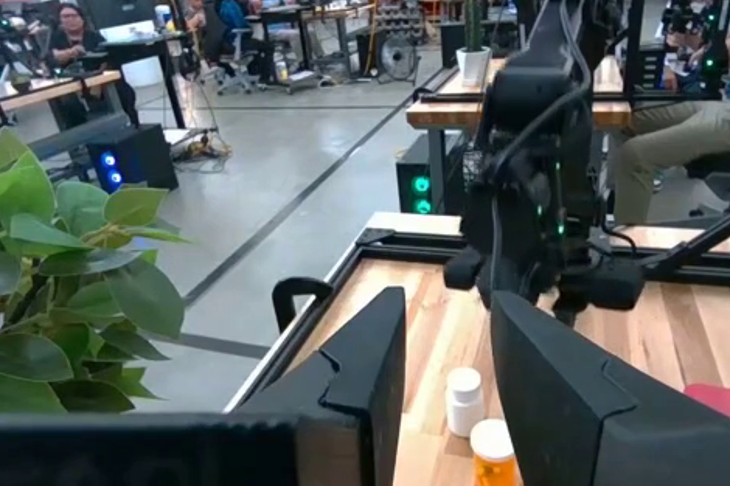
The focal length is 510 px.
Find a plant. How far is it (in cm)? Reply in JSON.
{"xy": [41, 295], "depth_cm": 20.2}
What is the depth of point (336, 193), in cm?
350.2
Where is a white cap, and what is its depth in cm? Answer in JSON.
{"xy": [490, 433], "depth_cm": 48.2}
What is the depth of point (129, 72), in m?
4.203
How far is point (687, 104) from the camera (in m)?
2.011
